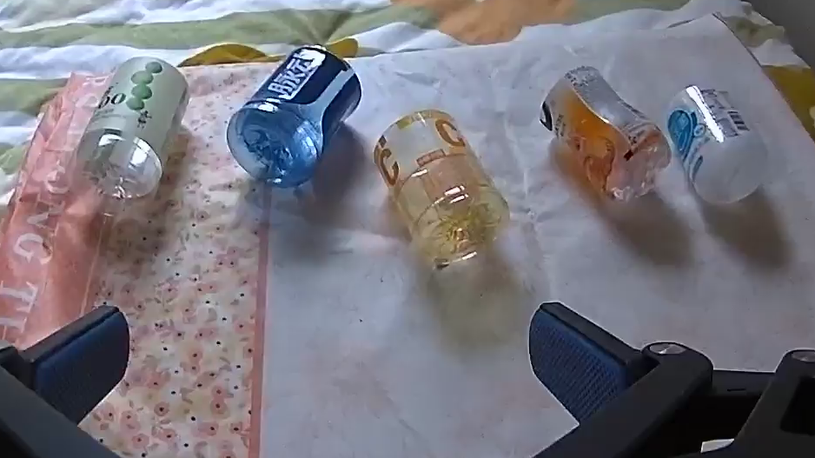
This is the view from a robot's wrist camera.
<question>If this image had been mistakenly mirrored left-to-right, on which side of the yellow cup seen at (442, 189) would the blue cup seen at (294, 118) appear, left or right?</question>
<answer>Right.</answer>
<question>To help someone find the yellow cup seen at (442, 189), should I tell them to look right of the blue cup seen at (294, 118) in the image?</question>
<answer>Yes.</answer>
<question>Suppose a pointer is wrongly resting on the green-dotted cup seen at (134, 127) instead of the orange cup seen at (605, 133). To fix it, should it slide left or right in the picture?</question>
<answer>Right.</answer>
